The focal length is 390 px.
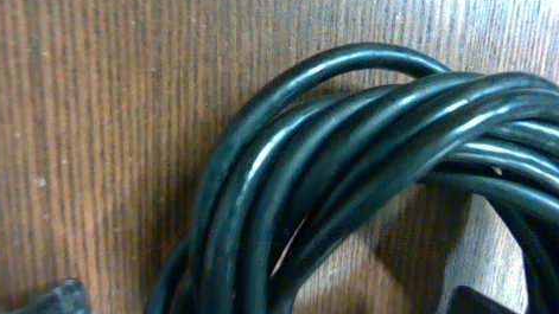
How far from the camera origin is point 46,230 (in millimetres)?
93

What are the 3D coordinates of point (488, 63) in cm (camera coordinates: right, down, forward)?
(5.8, -2.6, 10.8)

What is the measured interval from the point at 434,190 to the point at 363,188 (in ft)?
0.168

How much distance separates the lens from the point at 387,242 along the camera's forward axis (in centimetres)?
11.3

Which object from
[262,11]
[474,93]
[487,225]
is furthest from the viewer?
[487,225]

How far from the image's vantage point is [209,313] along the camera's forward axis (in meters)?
0.072

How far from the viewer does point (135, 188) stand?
9.5 centimetres

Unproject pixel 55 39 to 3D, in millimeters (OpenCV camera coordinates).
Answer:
(-50, -26, 86)

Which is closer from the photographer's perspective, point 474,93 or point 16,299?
point 474,93

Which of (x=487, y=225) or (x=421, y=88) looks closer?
(x=421, y=88)

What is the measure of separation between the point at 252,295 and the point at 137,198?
41 millimetres

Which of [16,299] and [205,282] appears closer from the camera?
[205,282]

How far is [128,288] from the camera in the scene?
100 millimetres

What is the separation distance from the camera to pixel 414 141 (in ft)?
0.228

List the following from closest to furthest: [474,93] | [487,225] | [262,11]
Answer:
[474,93], [262,11], [487,225]

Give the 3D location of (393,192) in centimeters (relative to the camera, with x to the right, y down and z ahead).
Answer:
(2.1, 0.6, 7.0)

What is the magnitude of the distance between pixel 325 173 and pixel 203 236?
2.6 centimetres

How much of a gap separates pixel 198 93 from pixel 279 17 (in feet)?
0.088

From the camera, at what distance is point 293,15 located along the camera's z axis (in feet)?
0.312

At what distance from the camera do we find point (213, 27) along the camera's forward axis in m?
0.092

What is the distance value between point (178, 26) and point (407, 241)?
3.39 inches

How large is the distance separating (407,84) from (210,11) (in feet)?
0.159

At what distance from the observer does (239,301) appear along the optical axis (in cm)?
7.4
